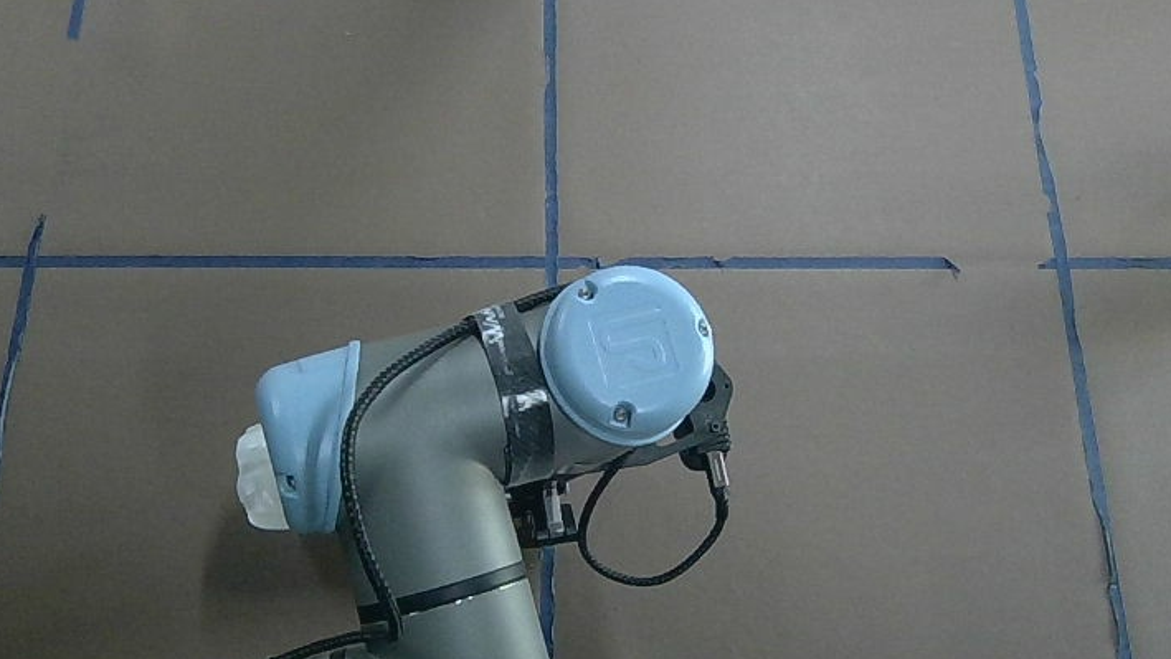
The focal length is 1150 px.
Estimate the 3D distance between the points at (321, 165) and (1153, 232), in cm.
66.2
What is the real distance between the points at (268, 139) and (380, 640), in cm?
57.4
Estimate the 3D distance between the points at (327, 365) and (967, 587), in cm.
52.2
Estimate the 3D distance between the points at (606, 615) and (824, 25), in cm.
53.6
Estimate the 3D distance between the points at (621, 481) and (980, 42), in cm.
49.5
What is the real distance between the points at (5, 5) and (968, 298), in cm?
83.1
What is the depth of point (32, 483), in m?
0.829
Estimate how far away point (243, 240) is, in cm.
89.9
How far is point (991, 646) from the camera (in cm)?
79.4
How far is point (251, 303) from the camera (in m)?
0.885
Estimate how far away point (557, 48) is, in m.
0.971
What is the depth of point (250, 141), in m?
0.934
